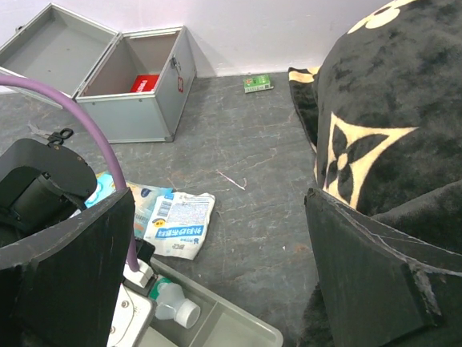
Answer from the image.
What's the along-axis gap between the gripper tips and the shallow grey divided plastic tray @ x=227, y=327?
0.9 in
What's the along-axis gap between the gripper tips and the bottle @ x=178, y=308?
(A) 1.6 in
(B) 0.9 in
(A) 1.6 in
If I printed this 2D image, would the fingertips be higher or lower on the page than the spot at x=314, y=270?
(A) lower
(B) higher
(B) higher
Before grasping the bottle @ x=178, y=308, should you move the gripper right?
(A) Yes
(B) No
(B) No
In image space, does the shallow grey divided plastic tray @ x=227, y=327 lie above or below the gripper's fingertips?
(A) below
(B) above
(A) below
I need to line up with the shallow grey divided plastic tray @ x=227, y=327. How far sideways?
0.3 in right
